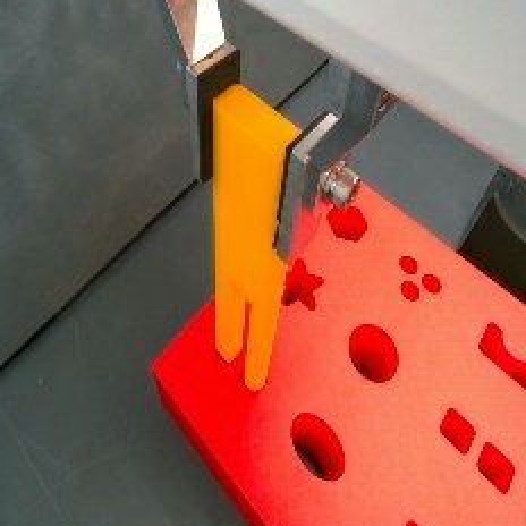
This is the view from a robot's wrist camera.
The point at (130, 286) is 0mm above the work surface.
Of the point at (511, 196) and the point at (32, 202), the point at (32, 202) is higher.
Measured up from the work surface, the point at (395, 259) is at 49mm.
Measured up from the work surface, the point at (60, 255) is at 28mm.
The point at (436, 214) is 0mm above the work surface.
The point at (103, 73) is 91mm above the work surface.
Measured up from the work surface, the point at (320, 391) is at 48mm.
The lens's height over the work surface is 277mm.
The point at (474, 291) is 49mm above the work surface.
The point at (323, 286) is 48mm above the work surface.
